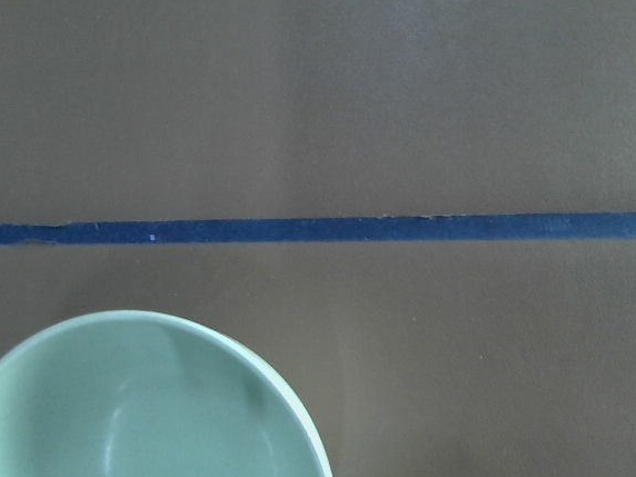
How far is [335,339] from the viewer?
0.21 metres

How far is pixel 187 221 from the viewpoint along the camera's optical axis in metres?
0.22

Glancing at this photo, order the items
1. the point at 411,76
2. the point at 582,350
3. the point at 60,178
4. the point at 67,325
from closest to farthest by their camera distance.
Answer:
the point at 67,325 → the point at 582,350 → the point at 411,76 → the point at 60,178

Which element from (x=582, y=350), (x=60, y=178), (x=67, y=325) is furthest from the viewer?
(x=60, y=178)

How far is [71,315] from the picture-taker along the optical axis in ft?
0.75

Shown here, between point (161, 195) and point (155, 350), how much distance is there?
0.07m

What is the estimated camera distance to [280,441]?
0.642ft

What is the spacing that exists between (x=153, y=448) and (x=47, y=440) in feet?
0.13

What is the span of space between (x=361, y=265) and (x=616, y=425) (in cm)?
11.2

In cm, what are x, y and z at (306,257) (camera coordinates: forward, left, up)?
(21.3, 0.5, -0.8)

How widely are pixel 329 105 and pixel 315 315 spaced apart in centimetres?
8.8

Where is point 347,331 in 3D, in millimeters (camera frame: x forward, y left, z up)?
(208, -12, -38)

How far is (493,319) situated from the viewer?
0.653 ft

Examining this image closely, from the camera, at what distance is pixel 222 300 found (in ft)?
0.71

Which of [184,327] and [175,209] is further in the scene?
[175,209]

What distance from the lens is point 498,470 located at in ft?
0.64

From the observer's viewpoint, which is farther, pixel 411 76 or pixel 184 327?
pixel 411 76

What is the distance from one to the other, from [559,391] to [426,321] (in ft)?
0.18

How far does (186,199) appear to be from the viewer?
0.22 meters

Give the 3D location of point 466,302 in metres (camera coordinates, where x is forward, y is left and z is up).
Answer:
(0.201, -0.058, -0.025)

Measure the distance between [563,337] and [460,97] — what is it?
0.10m

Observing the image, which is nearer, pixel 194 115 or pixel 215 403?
pixel 215 403

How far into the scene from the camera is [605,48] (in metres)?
0.20
